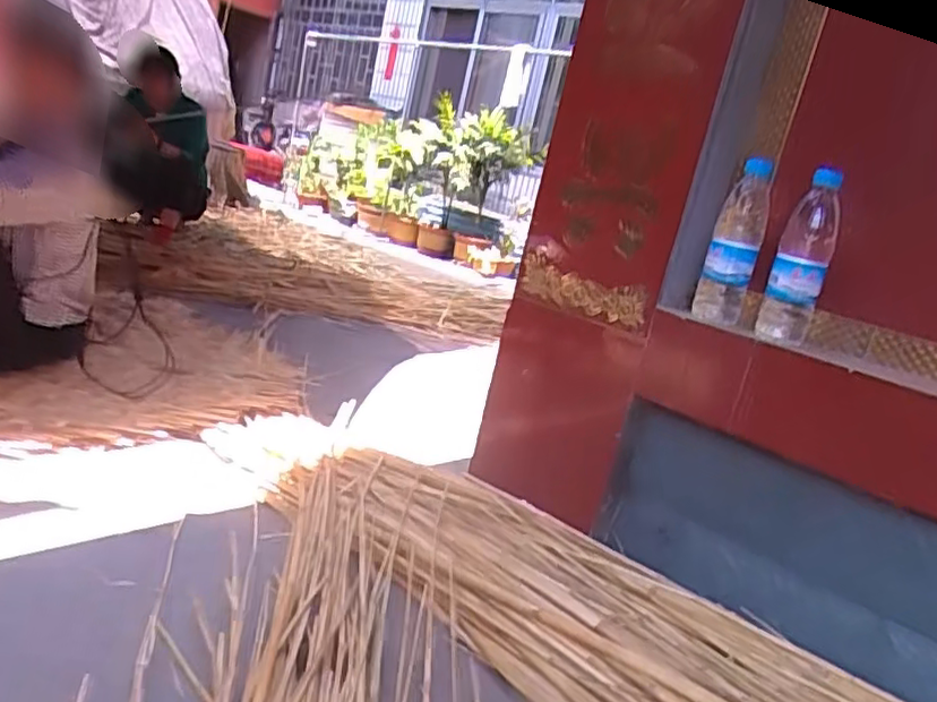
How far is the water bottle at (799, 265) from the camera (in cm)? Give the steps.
Opposite edges: (832, 167), (777, 341)
Physical size: about 22.7 cm
Size in the image = sqrt((832 - 777)^2 + (341 - 167)^2) = 182 px
Focal length: about 710 px
Distance = focal length * physical size / size in the image = 710 * 22.7 / 182 = 88.6 cm
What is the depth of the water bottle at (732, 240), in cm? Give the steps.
Opposite edges: (762, 156), (711, 322)
Physical size: about 23.0 cm
Size in the image = sqrt((762 - 711)^2 + (322 - 156)^2) = 174 px
Distance = focal length * physical size / size in the image = 710 * 23.0 / 174 = 93.9 cm
